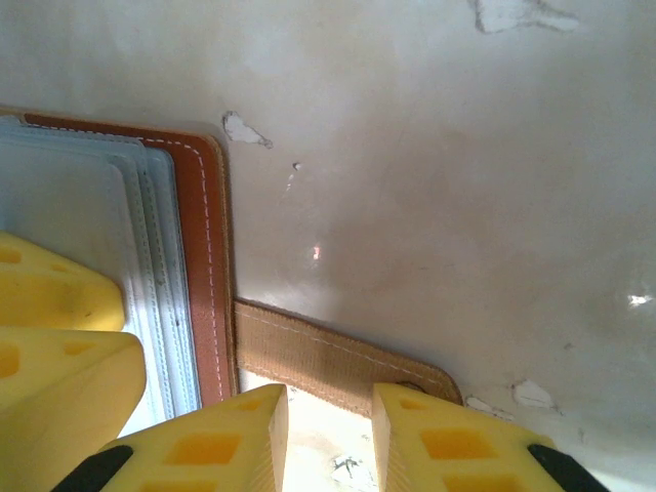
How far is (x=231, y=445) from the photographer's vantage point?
67 millimetres

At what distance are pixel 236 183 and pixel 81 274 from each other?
0.05m

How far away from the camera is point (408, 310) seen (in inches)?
3.40

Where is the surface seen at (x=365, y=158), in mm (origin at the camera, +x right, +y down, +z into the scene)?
(7, -18, 77)

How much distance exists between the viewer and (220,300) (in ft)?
0.33

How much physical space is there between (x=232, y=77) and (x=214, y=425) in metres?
0.07

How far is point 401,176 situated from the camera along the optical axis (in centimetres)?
7.6

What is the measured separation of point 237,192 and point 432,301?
1.91 inches

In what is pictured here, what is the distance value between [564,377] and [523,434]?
20 millimetres

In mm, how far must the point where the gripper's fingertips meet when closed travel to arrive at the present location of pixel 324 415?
18

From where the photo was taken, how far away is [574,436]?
8.4 cm

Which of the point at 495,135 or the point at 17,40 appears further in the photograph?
the point at 17,40

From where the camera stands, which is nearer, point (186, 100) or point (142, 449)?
point (142, 449)

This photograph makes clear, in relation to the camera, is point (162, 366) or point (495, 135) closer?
point (495, 135)

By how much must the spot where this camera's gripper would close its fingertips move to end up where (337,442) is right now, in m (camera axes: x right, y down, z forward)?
(0.002, 0.018, 0.018)

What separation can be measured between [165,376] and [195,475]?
0.06m

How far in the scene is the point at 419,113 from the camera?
0.230 feet

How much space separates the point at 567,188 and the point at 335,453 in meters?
0.09

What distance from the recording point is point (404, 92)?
70 millimetres

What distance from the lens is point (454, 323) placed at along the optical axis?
84mm

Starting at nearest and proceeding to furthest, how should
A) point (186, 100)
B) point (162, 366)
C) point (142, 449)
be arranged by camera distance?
1. point (142, 449)
2. point (186, 100)
3. point (162, 366)

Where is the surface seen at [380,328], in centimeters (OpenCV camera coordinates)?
(1.2, 1.8, 9.1)

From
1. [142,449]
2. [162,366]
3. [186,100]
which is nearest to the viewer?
[142,449]

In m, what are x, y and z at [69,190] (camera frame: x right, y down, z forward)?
(-0.062, -0.014, 0.096)

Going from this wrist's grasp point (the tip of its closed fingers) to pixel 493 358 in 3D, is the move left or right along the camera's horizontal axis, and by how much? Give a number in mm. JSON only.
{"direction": "right", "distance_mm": 34}

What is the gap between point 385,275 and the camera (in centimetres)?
8.5

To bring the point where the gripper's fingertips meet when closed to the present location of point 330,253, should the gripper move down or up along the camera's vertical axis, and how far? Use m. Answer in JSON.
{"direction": "up", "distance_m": 0.035}
